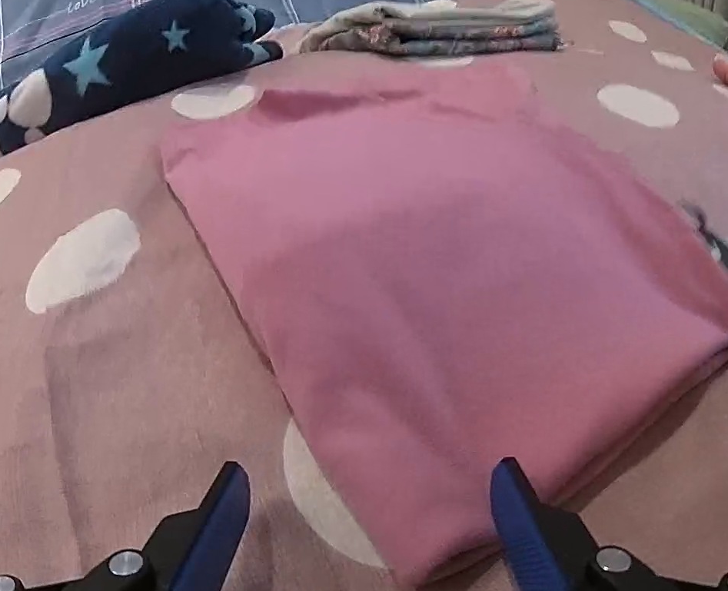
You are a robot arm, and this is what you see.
estimated depth of the navy star-patterned garment at [111, 72] ... 342 millimetres
the folded pink garment at [441, 280] camera distance ... 158 millimetres
the spot at pixel [127, 126] depth ... 311 millimetres
Euclidean distance the folded pink garment at [441, 280] to the spot at pixel [373, 261] ... 24 millimetres
straight-line distance the spot at pixel [243, 565] to the navy star-patterned garment at [111, 72] ... 407 millimetres
